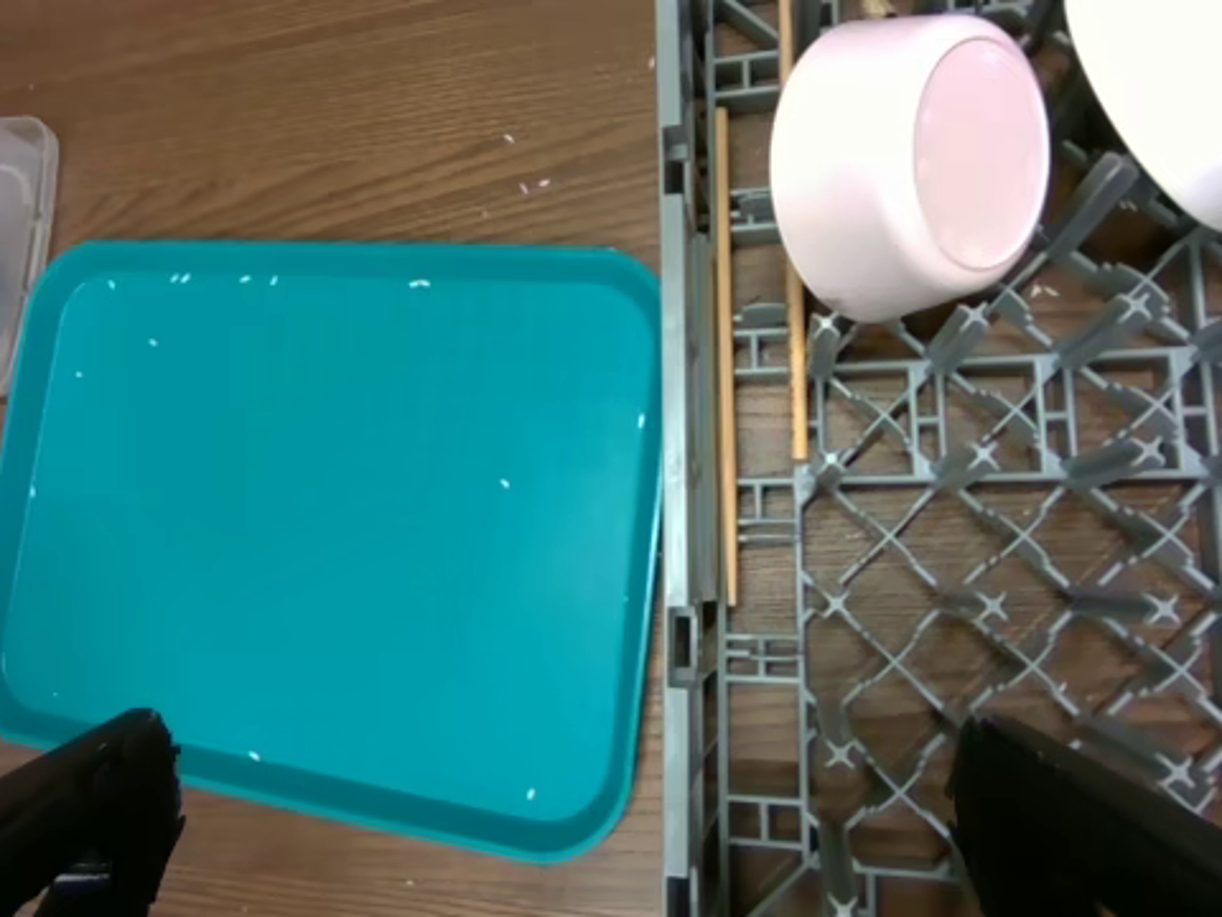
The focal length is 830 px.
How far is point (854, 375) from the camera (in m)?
0.385
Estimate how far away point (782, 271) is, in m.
0.401
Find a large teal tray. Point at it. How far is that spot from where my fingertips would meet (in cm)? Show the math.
Where the fingertips would meet: at (563, 758), depth ≈ 9.5 cm
Large teal tray: at (322, 531), depth ≈ 45.6 cm
Ahead = object depth - fingertip depth = 45.6 - 9.5 = 36.1 cm
Right of the fingertips ≈ -13.4 cm
Down from the fingertips ≈ 0.7 cm
Total distance = √(ahead² + right² + down²) = √(36.1² + (-13.4)² + 0.7²) = 38.5 cm
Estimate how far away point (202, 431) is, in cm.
48.6
